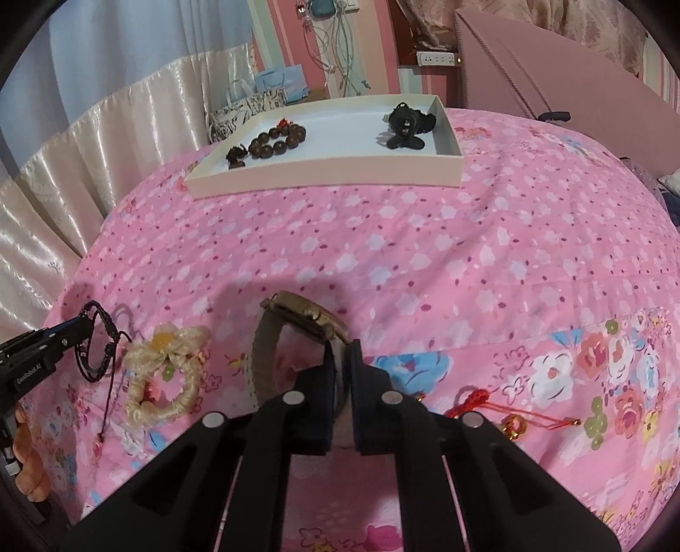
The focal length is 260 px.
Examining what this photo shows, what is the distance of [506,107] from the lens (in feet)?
2.197

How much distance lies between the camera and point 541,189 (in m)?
0.200

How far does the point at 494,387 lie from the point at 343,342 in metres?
0.087

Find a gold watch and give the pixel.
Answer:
[298,327]

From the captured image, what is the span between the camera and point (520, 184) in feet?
0.678

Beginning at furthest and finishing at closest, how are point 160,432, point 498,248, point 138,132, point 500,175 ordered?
point 138,132 > point 500,175 > point 498,248 > point 160,432

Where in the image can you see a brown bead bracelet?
(272, 142)

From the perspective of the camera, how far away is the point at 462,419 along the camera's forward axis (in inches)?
2.38

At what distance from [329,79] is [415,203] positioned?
3.159ft

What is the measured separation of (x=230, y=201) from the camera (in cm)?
28.3

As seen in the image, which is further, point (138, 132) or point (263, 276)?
point (138, 132)

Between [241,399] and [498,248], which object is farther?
[498,248]

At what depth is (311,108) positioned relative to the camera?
0.395 m

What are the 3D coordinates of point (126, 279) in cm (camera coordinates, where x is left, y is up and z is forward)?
(25.3, -0.1, 23.3)

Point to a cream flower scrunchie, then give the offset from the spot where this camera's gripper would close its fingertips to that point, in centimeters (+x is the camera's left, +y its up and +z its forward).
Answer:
(164,374), offset (13.3, -3.5, 2.5)

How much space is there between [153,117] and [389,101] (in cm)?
54.9

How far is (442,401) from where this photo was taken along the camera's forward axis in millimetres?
117

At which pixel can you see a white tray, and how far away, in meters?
[451,140], 0.238 meters

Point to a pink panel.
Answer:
[553, 85]

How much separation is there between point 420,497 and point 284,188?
0.941 ft

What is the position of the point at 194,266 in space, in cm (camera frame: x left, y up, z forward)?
(13.9, 1.2, 22.1)

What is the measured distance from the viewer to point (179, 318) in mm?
184
